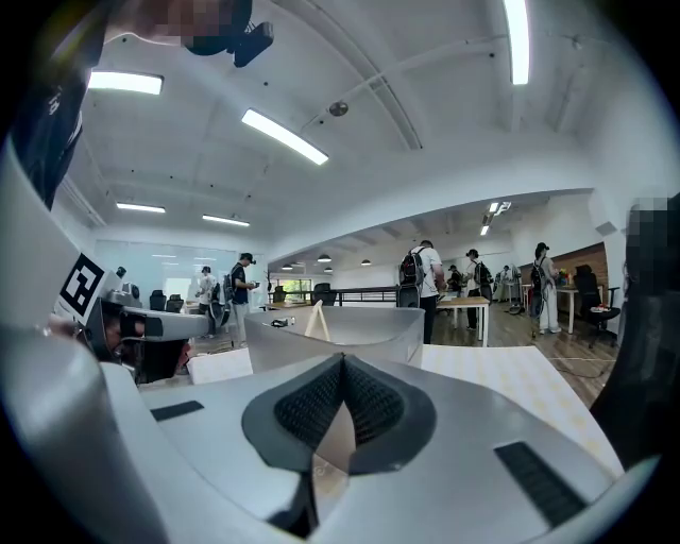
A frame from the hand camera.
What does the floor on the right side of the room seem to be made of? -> Wood or wood-look planks
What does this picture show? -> A fisheye view from a grey gripper with black ridged jaws, facing a grey bin on a table in a bright, white-ceilinged workspace where several people stand around, some wearing backpacks.
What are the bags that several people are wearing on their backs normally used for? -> They are backpacks, normally used for carrying belongings or equipment hands-free.
Judging by depth only, is the point at <223, 166> nearer to the viewer than the container near <340, 330>? -> No
